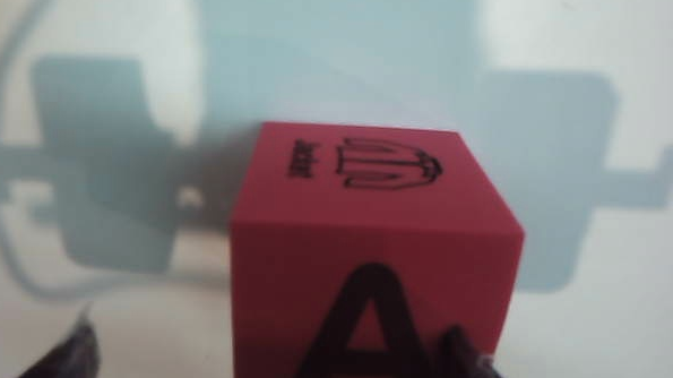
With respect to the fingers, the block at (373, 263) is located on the right.
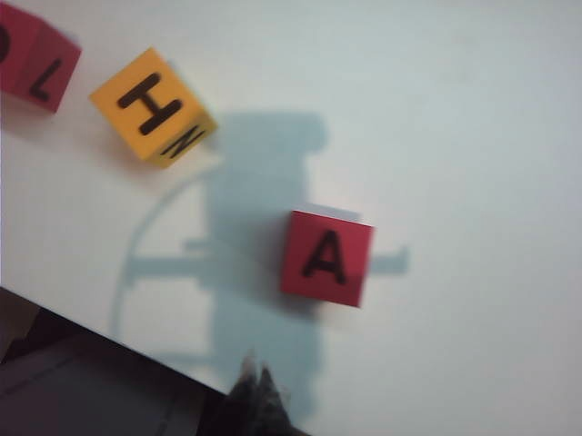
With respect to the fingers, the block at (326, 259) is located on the right.
